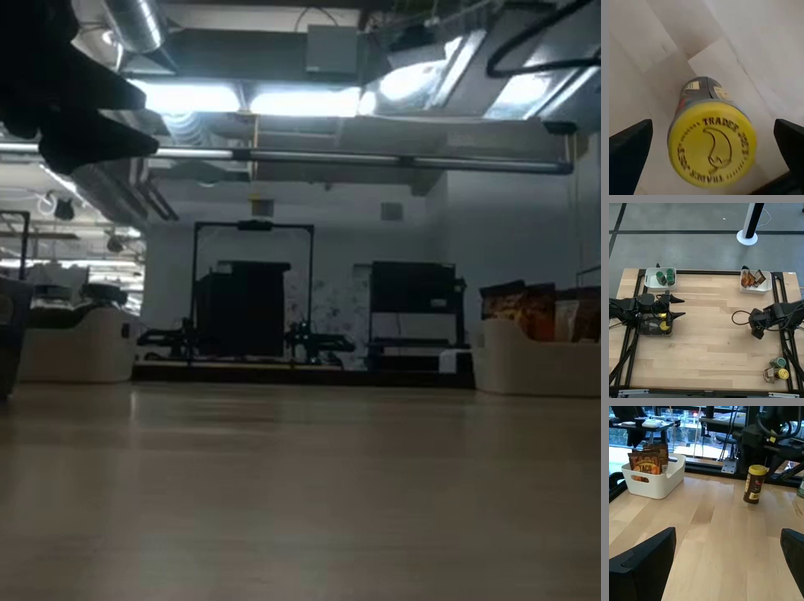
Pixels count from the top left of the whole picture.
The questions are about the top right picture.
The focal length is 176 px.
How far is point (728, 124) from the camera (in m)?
0.09
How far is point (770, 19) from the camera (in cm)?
17.8
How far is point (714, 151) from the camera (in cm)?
9.2
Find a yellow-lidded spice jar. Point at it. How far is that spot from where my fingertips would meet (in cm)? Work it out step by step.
Where the fingertips would meet: at (715, 127), depth ~ 10.9 cm
Yellow-lidded spice jar: at (712, 146), depth ~ 9.1 cm
Forward = object depth - fingertip depth = 9.1 - 10.9 = -1.8 cm
Right of the fingertips ~ -0.3 cm
Down from the fingertips ~ 0.6 cm
Straight-line distance = sqrt(forward**2 + right**2 + down**2) = sqrt((-1.8)**2 + (-0.3)**2 + 0.6**2) = 1.9 cm
